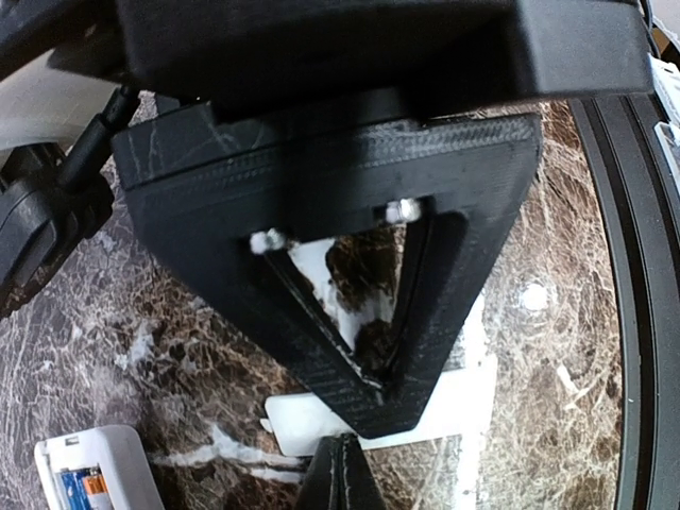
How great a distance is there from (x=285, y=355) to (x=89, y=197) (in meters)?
0.07

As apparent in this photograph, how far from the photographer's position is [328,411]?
96 mm

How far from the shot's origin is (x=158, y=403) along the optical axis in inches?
4.05

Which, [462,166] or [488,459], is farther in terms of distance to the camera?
[488,459]

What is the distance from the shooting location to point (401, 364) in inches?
3.15

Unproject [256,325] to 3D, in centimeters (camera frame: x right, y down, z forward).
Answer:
(-1.3, 1.2, 6.3)

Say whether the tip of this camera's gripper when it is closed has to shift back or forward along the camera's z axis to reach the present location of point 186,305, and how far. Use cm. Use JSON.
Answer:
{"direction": "forward", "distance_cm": 2.1}

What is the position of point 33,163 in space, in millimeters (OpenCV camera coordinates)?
(-79, -25, 72)

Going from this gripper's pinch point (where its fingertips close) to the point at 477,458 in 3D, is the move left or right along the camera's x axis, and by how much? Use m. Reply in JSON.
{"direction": "right", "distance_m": 0.042}

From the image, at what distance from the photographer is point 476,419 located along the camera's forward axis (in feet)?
0.32

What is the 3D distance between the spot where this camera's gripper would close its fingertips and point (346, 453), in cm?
1.5

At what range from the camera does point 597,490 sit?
8.3cm

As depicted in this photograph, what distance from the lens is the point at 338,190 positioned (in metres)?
0.05

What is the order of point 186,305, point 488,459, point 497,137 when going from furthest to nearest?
point 186,305 → point 488,459 → point 497,137

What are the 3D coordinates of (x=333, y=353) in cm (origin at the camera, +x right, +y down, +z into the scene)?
(0.0, 2.0, 7.5)

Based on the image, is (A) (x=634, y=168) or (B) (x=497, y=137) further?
(A) (x=634, y=168)

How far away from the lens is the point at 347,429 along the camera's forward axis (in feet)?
0.31

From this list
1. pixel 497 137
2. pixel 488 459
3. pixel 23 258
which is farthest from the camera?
pixel 488 459

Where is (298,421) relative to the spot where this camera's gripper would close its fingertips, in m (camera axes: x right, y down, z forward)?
(-0.012, -0.007, 0.004)

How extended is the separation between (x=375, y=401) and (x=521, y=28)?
79 millimetres

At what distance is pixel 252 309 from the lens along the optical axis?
61 millimetres

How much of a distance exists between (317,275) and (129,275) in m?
0.07

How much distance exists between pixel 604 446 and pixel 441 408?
0.211ft

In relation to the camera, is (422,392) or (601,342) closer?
(422,392)

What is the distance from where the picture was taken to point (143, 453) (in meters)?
0.09

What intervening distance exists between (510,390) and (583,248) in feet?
0.20

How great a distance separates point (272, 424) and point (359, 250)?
60mm
